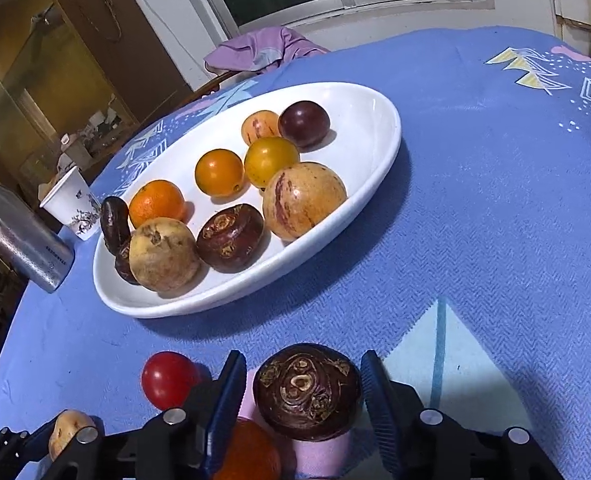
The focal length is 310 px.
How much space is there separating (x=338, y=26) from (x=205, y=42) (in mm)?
577

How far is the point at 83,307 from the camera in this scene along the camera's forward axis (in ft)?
0.795

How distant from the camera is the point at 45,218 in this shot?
3.990ft

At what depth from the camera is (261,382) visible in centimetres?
11.1

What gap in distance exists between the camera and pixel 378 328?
5.08 inches

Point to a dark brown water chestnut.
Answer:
[306, 392]

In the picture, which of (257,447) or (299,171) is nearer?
(257,447)

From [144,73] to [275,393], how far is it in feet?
4.460

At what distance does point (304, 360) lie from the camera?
11.0cm

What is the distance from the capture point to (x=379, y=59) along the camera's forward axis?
0.350 metres

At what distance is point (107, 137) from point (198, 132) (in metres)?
1.176

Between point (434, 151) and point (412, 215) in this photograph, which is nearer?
point (412, 215)

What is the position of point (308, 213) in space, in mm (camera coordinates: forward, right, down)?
(141, 6, -12)

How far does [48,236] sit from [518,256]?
45.9 centimetres

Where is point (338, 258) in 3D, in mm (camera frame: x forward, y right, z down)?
(163, 23, 10)

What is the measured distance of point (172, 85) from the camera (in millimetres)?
1191

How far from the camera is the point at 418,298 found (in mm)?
131

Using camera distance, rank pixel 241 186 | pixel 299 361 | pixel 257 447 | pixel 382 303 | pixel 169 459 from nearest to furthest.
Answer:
pixel 169 459 < pixel 257 447 < pixel 299 361 < pixel 382 303 < pixel 241 186
